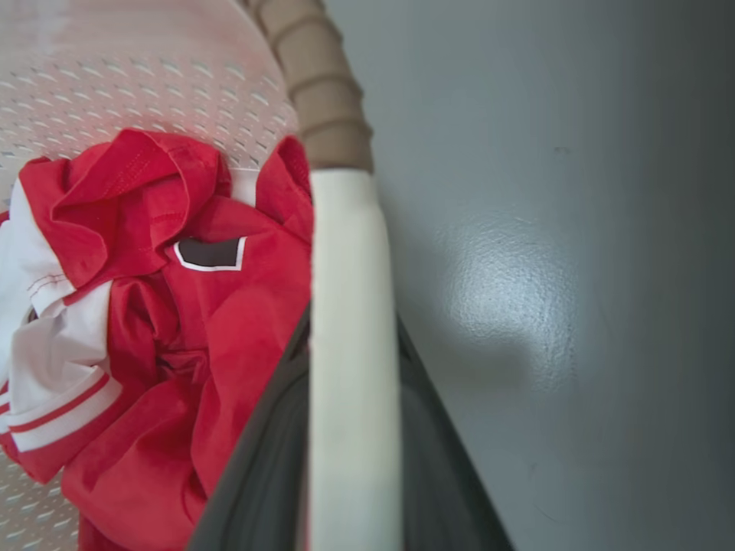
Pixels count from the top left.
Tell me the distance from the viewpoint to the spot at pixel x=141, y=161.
17.4 cm.
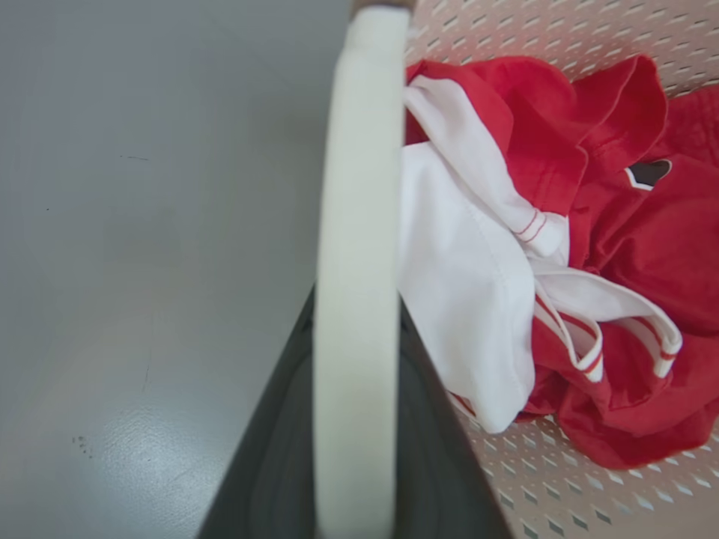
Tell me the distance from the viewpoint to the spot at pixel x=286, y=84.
27.1 cm.
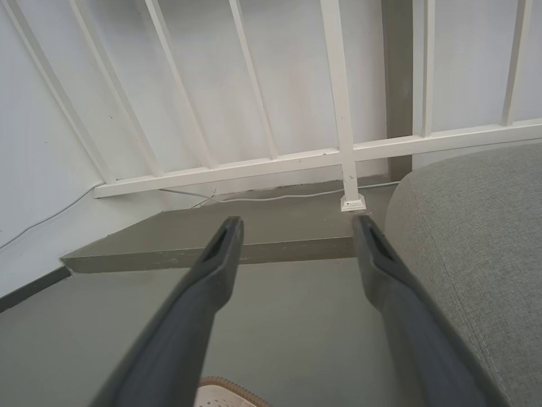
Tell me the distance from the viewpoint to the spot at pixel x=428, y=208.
33.9 cm.
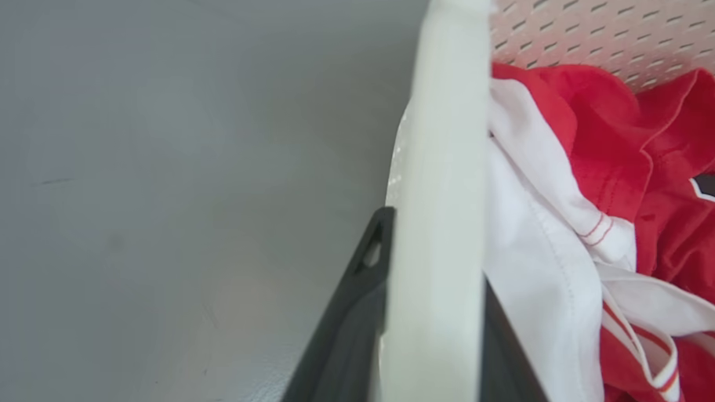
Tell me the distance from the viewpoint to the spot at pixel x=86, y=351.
18.9 cm.
